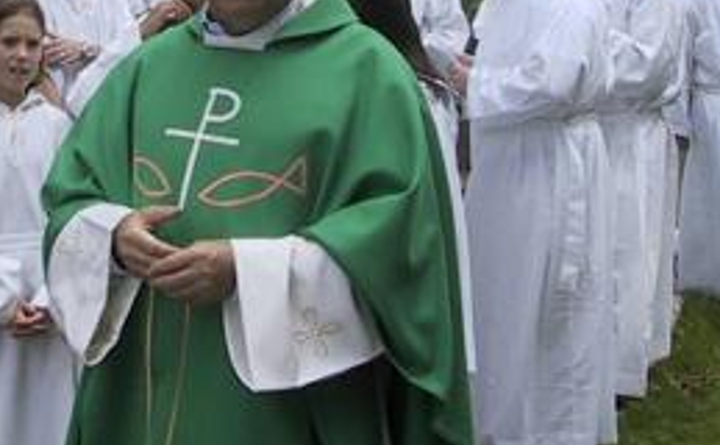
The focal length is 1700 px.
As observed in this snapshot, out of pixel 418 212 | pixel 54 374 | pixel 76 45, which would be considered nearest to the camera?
pixel 418 212

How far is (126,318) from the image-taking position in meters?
3.34

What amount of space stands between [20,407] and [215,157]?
1.92m

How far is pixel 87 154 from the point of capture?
3457mm

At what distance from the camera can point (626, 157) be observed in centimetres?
767

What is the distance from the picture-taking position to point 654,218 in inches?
321

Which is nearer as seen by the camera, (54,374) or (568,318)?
(54,374)

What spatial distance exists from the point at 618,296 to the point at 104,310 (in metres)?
4.26

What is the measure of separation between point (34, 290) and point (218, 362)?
183 centimetres

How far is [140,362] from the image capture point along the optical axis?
3350 millimetres

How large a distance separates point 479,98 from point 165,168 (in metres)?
3.25

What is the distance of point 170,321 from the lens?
3.27m

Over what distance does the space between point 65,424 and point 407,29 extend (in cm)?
160

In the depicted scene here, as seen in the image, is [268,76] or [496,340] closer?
[268,76]

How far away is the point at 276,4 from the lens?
3326mm

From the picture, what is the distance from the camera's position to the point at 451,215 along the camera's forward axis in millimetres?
3332

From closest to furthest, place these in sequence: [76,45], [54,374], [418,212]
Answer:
[418,212], [54,374], [76,45]

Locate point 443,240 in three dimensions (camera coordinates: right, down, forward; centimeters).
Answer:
(15, 3, 322)

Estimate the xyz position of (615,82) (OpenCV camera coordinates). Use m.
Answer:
(1.07, -0.60, 7.33)

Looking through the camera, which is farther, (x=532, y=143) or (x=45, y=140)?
(x=532, y=143)

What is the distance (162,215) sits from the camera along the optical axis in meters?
3.18

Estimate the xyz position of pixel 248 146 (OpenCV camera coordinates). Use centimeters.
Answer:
(-21, -14, 323)

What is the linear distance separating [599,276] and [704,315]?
9.18 feet
